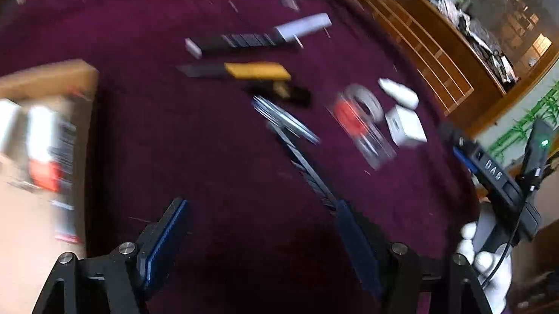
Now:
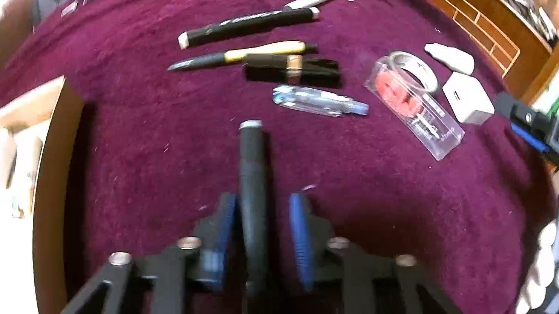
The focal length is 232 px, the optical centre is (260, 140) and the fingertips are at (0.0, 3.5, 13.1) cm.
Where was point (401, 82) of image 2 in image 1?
[353, 111]
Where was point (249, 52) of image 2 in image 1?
[242, 68]
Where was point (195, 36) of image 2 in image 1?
[203, 48]
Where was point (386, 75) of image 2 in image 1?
[343, 104]
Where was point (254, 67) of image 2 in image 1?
[248, 83]
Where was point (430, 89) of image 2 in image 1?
[375, 118]
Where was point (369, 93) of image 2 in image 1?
[329, 115]
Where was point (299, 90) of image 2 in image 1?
[278, 107]
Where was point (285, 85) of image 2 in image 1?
[268, 101]
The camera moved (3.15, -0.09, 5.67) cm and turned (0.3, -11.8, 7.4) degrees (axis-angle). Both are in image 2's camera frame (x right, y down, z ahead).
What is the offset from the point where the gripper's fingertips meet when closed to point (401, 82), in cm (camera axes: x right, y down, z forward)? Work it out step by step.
Same point in image 1: (353, 111)
Lens distortion: too large to triangulate
Estimated depth ≈ 14.6 cm
Right of the camera ≈ 10.5 cm
Down from the camera ≈ -4.3 cm
Offset = (right, down, depth) - fingertips = (10.5, -4.3, 14.6) - (0.0, 3.5, 13.1) = (10.5, -7.8, 1.5) cm
Between the fingers? no
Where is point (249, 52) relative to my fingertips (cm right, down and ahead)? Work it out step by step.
Same point in image 1: (242, 68)
Lens distortion: small
Without the rotation = (242, 68) rotated by (-0.3, 11.8, -7.4) degrees = (281, 69)
Disparity in x = 281 - 249 = 32 px
Pixels from centre = 281 - 260 = 21 px
Depth = (focal length * move right - pixels from centre * move ahead) / disparity = (232 * 3.15 - 21 * 5.67) / 32 = (730.8 - 119.07) / 32 = 611.73 / 32 = 19.1 cm
Right of the camera ≈ -1.0 cm
Down from the camera ≈ -7.6 cm
Offset = (right, down, depth) - fingertips = (-1.0, -7.6, 19.1) - (0.0, 3.5, 13.1) = (-1.0, -11.1, 6.0) cm
Between the fingers? no
